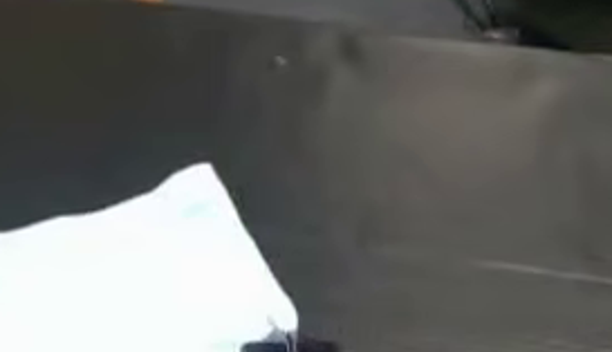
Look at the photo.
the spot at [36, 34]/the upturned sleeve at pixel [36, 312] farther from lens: The spot at [36, 34].
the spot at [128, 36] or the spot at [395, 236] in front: The spot at [395, 236].
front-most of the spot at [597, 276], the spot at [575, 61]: The spot at [597, 276].
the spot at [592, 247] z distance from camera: 27 cm.
